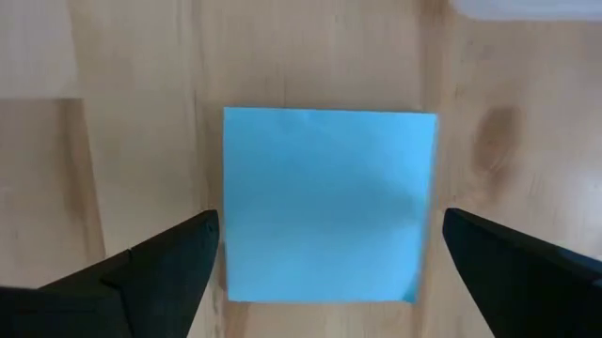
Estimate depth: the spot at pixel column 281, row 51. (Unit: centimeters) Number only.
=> 10.7
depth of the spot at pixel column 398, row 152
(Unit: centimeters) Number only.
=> 10.9
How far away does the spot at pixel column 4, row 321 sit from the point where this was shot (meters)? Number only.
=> 0.039
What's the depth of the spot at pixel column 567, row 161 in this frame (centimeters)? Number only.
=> 11.9
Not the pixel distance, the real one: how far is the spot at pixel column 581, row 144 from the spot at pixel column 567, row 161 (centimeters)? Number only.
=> 0.8
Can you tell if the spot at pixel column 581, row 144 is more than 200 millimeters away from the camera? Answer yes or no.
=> no
